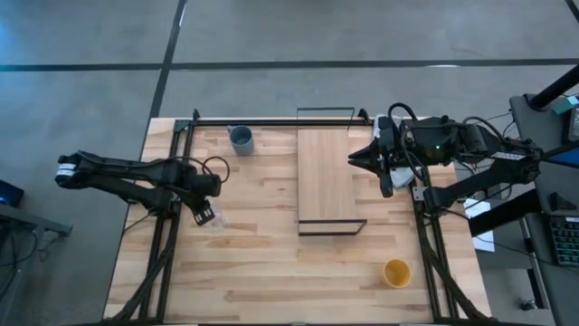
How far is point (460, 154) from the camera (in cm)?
54.1
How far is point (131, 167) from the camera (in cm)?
69.8
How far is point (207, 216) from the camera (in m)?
0.835
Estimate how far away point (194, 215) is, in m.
0.840
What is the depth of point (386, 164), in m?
0.630
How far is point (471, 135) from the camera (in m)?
0.561
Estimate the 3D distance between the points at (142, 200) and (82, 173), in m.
0.218
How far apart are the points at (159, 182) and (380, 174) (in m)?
0.515
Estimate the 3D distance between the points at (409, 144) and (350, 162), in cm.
13.4
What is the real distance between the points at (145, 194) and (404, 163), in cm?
74.0
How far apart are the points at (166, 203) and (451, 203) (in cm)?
89.4
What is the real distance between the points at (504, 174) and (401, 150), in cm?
36.9
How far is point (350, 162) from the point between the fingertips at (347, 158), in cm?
1.4
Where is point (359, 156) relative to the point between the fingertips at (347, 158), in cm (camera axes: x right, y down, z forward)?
2.7, -0.6, -0.4
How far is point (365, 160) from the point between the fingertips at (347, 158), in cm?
4.9
